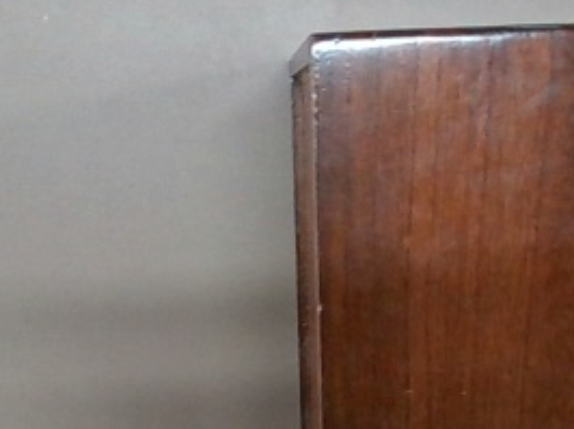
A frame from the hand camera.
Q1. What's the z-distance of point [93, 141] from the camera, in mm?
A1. 545

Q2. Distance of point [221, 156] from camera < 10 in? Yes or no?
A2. no

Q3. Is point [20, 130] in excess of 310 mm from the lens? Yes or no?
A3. yes

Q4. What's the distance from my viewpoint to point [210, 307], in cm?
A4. 56.3

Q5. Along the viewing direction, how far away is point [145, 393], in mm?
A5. 568

